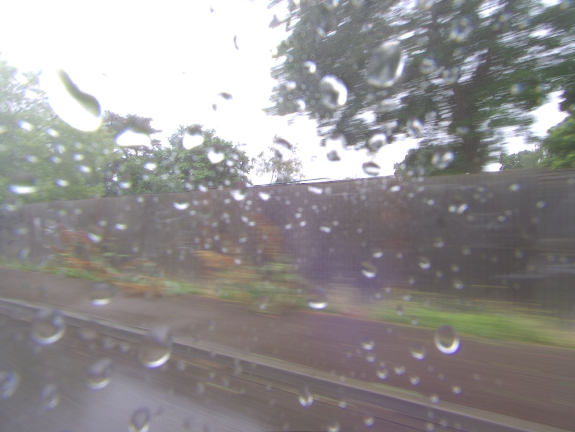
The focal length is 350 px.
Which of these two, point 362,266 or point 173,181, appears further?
point 173,181

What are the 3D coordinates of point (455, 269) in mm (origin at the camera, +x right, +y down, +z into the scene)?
(2333, 719, 4821)

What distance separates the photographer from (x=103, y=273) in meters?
7.80

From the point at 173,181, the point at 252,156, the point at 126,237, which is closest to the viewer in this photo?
the point at 126,237

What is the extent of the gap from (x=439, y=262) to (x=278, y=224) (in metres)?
2.85

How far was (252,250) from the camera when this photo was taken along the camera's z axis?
6.85 meters

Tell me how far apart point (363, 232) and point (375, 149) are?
8892 mm

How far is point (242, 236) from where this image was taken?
22.9 ft

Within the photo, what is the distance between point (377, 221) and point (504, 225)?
1.71 meters

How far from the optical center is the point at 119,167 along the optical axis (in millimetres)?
58675

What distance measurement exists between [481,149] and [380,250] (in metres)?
9.64

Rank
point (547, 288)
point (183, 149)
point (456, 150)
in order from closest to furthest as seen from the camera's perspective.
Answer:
point (547, 288) < point (456, 150) < point (183, 149)

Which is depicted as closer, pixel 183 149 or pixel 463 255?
pixel 463 255

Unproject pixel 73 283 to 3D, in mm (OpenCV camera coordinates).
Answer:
(-4909, 1495, 8265)

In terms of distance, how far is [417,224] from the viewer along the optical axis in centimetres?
513

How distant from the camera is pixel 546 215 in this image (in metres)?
4.15

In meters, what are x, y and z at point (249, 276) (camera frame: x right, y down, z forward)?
(-0.66, 1.03, 6.21)

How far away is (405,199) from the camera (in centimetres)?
522

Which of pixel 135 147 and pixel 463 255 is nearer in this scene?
pixel 463 255

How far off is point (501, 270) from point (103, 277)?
7444 mm

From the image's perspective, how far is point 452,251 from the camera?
16.0 feet

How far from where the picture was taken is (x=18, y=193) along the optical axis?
12854mm

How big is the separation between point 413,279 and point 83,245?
29.8 ft
